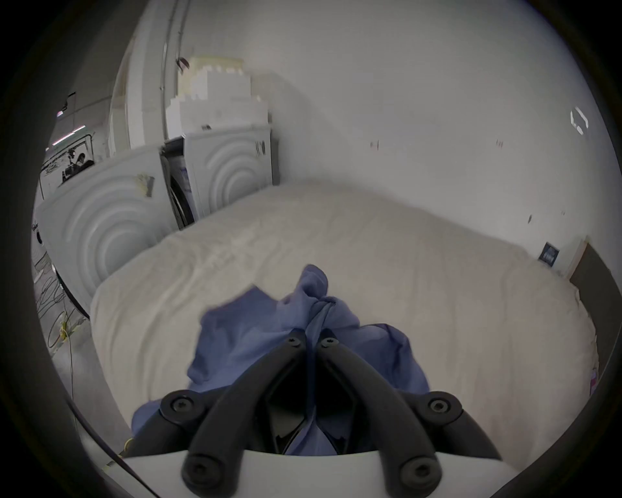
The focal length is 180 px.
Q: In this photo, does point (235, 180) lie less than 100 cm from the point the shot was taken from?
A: yes
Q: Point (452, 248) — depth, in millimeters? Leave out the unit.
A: 524
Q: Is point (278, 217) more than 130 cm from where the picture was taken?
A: no
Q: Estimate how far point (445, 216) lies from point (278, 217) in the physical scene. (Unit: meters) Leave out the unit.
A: 0.844
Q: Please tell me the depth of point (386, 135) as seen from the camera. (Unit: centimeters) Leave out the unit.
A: 76.2
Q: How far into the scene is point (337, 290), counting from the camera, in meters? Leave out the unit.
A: 0.372
